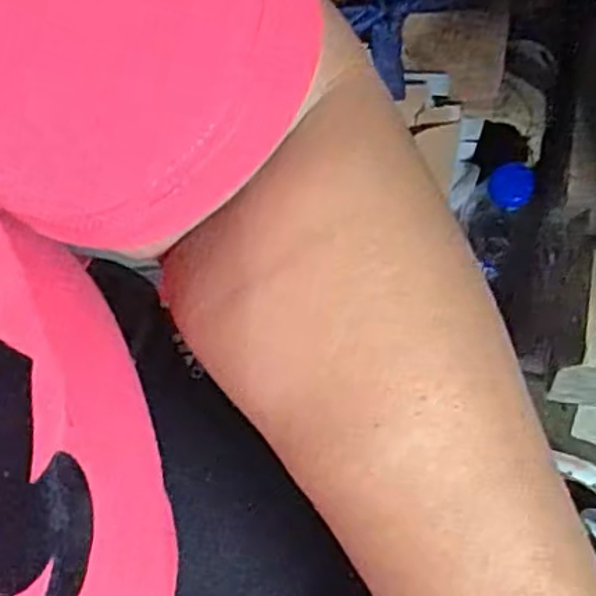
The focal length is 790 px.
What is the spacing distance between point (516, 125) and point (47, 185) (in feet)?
1.524

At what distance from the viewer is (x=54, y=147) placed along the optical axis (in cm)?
18.6

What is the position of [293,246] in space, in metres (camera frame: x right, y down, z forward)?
(-0.001, -0.012, 0.203)

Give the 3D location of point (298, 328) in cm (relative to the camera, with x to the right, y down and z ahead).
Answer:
(0.0, 0.8, 20.2)

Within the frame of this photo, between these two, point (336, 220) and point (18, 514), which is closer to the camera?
point (18, 514)

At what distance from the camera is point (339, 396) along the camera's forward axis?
7.84 inches

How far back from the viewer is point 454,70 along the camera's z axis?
0.566 m

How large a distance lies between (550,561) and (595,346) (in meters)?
0.380

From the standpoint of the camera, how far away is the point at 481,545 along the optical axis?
18.8 cm

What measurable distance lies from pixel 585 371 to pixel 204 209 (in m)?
0.429

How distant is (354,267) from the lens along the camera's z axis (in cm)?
19.9

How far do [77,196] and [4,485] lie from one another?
7.6 centimetres

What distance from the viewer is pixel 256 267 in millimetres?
207

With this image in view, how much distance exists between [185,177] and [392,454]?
0.277 ft

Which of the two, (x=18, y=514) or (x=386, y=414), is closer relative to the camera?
(x=18, y=514)

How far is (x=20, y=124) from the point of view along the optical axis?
184 mm

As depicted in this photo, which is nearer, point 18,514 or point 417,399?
point 18,514

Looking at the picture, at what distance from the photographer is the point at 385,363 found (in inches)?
7.72

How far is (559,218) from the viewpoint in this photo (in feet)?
1.944

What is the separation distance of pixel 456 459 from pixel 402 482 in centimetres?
1.5

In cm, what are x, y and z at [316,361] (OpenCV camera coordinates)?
(0.4, 1.7, 20.1)
